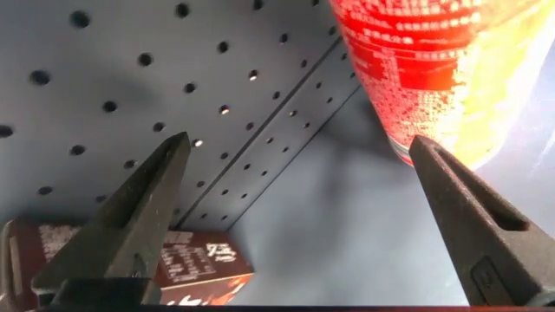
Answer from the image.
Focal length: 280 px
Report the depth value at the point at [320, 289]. 20.1 cm
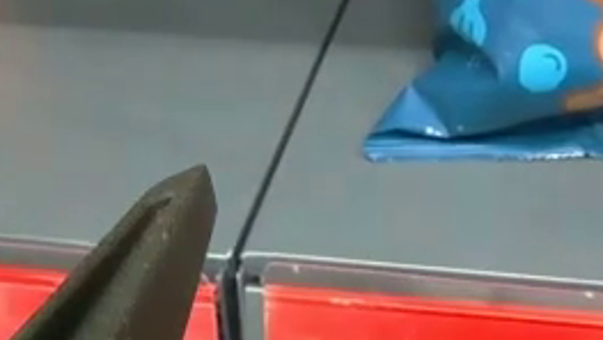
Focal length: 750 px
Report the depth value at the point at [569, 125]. 25.2 cm
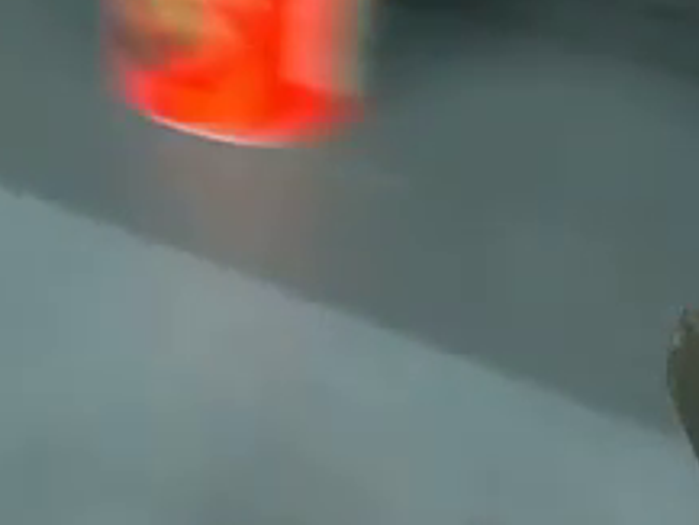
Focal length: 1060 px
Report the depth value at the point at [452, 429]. 25.3 cm
